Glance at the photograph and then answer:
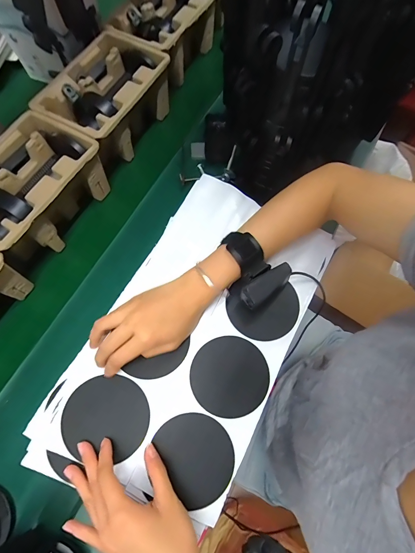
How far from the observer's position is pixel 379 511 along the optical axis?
0.652ft

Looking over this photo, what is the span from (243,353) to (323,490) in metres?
0.159

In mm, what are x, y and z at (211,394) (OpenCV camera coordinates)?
(5, 144, 339)

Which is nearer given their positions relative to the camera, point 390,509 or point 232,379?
point 390,509

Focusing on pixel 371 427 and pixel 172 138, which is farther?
pixel 172 138

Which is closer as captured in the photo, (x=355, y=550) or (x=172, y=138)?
(x=355, y=550)

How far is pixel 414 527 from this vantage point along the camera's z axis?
0.580ft

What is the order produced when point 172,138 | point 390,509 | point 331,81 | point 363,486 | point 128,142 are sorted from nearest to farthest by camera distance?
point 390,509, point 363,486, point 331,81, point 128,142, point 172,138

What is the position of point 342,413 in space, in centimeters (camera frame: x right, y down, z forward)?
(13.1, 13.4, 26.6)

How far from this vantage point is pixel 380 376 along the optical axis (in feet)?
0.787

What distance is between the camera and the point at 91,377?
33.8cm

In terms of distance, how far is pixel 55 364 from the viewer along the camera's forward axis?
49.6cm

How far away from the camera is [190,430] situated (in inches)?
12.82

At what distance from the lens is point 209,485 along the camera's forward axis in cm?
30.2

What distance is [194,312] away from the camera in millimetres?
332

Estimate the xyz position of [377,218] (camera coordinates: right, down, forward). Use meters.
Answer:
(0.201, -0.066, 0.340)

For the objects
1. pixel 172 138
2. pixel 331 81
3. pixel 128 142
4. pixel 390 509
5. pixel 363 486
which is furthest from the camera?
pixel 172 138

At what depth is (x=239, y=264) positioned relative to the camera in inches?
13.54

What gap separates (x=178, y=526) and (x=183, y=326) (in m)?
0.190

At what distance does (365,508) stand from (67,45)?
0.827m

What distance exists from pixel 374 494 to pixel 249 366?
174 millimetres

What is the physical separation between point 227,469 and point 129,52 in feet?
2.305

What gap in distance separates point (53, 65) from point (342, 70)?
58.3 cm
